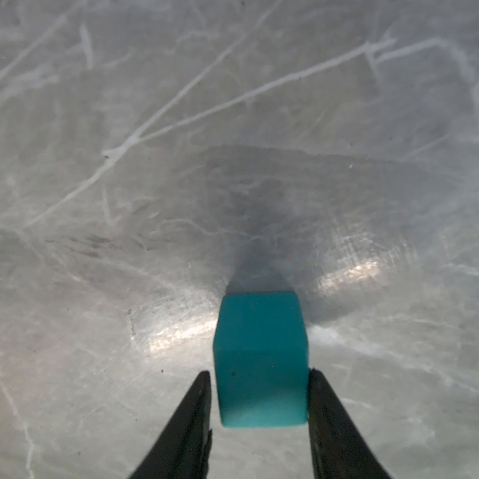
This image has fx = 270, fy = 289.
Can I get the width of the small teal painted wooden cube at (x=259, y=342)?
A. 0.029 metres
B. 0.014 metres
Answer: A
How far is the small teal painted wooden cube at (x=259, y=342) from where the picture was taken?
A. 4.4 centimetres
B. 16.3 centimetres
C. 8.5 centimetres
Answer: C
